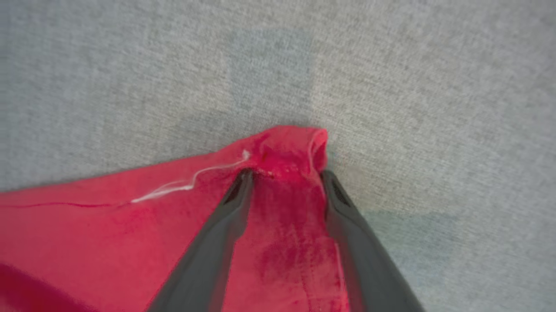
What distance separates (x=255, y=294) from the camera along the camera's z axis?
0.12 metres

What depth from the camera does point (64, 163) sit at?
9.9cm

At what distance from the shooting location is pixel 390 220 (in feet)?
0.34

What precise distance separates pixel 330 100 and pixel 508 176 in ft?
0.32

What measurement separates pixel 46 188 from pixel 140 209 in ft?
0.17

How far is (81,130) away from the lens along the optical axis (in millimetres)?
94

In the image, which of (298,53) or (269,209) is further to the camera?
(269,209)

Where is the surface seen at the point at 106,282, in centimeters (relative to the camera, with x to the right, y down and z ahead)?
(-9.8, 7.4, 11.9)

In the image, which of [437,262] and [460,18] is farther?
[437,262]

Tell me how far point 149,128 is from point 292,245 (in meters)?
0.09

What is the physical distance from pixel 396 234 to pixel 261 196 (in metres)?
0.07

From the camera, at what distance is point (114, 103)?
91 millimetres

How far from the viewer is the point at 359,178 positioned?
0.324 feet

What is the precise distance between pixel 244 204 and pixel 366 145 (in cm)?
5.9

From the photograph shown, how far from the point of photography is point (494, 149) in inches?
3.72

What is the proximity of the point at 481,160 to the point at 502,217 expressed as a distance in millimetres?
38

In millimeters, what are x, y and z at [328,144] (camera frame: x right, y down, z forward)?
(23, -5, 94)

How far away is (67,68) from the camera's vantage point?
0.09 m

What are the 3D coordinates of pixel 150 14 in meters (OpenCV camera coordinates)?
(-0.049, -0.055, 0.081)

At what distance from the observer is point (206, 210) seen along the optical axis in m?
0.10
